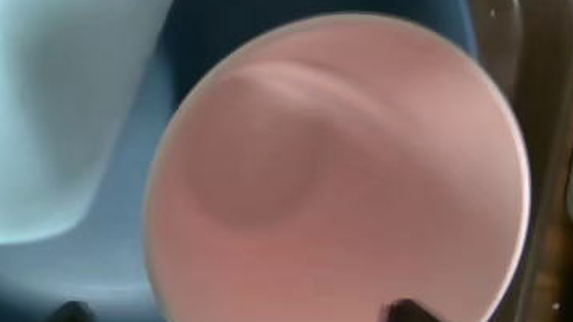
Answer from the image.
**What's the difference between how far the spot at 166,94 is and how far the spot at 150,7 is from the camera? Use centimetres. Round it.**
Approximately 6 centimeters.

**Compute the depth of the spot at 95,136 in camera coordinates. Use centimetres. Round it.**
Approximately 12 centimeters.

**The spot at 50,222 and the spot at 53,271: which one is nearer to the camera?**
The spot at 50,222.

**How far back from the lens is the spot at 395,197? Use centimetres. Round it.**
Approximately 13 centimeters.

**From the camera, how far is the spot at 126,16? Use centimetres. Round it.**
Approximately 11 centimeters.

